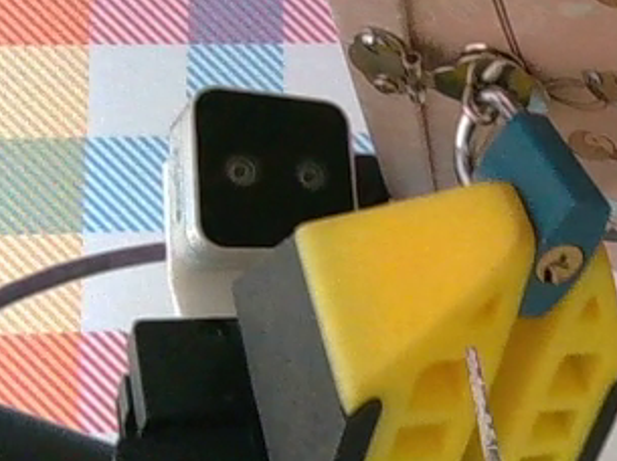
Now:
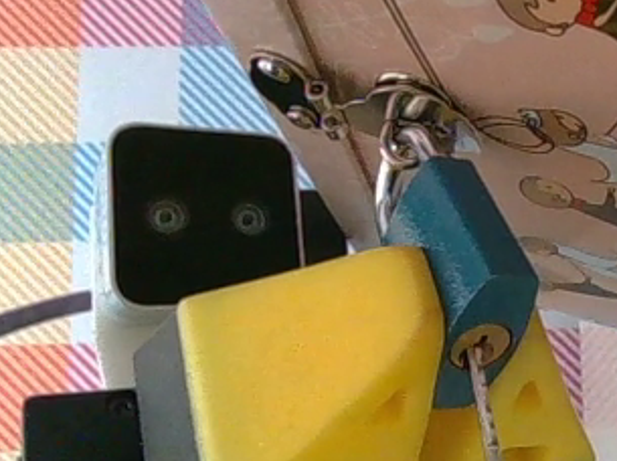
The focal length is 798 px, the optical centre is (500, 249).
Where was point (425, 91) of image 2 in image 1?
moved
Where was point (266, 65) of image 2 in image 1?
moved
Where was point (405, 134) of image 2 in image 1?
moved
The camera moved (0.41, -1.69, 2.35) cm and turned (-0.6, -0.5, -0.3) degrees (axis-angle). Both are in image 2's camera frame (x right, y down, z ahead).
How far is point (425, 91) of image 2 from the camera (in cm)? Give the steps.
In image 1: it moved, so can't triangulate
Depth by eye ≈ 11.7 cm
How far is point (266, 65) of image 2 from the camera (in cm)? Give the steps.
In image 1: it moved, so can't triangulate
Depth by eye ≈ 11.8 cm
